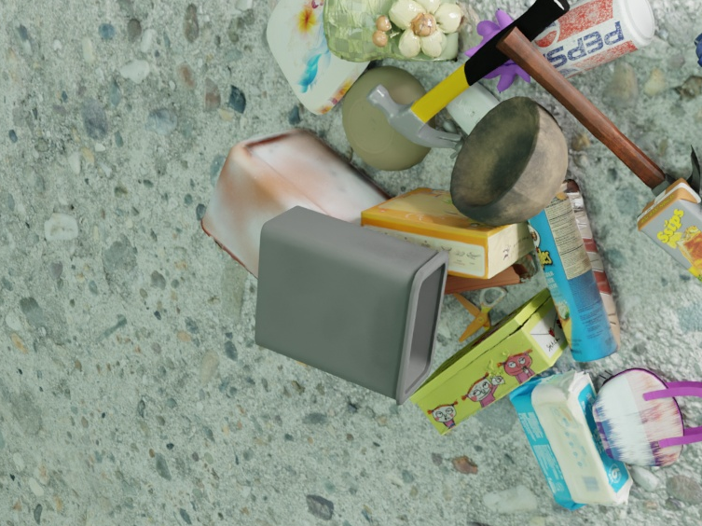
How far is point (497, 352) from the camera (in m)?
1.137
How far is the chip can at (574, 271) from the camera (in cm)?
110.1
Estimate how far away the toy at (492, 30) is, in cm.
107.3
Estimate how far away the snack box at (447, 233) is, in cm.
114.6
